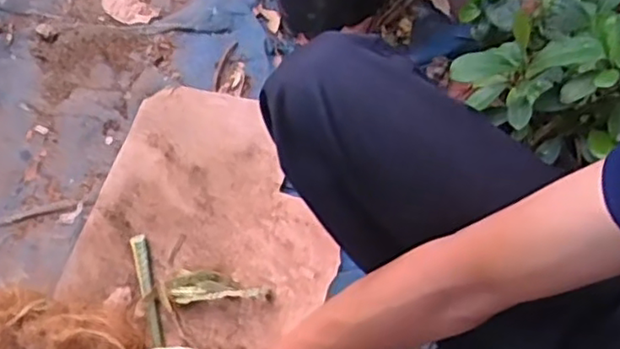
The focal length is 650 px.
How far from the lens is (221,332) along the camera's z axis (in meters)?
0.890

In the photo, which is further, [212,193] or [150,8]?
[150,8]

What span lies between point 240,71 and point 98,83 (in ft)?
0.838

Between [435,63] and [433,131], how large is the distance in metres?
0.607

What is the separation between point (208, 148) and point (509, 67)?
49.4 cm

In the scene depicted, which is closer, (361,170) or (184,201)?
(361,170)

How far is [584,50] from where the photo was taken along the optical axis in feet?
2.097

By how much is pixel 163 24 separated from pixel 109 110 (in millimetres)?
207

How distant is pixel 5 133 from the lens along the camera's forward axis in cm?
105.2

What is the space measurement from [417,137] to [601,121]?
1.033ft

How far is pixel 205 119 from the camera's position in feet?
3.395

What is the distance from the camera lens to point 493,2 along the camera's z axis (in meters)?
0.897

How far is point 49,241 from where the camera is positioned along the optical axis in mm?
963

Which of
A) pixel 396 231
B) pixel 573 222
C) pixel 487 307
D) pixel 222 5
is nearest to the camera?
pixel 573 222

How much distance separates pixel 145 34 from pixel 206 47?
0.439ft

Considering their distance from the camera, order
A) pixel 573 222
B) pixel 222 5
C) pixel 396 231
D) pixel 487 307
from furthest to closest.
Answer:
pixel 222 5 > pixel 396 231 > pixel 487 307 > pixel 573 222

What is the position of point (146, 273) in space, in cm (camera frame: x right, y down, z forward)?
(-23.4, 14.1, 91.6)

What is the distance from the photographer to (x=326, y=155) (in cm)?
47.2

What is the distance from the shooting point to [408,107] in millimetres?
469

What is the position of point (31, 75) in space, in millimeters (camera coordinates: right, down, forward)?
(-496, -177, 1121)

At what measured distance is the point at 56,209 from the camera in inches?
38.77

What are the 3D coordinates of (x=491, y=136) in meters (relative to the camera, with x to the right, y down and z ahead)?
(0.131, -0.028, 0.477)

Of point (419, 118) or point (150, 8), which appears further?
point (150, 8)
